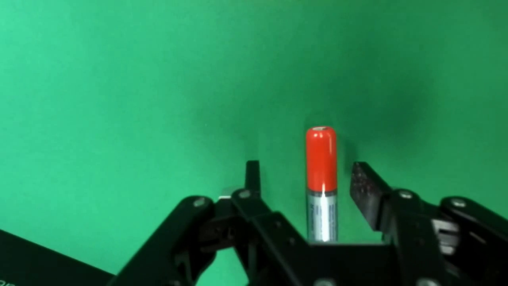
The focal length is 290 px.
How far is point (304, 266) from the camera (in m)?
0.075
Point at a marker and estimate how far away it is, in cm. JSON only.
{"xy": [322, 136], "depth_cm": 16.6}
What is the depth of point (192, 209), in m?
0.111
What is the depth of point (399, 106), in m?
0.170
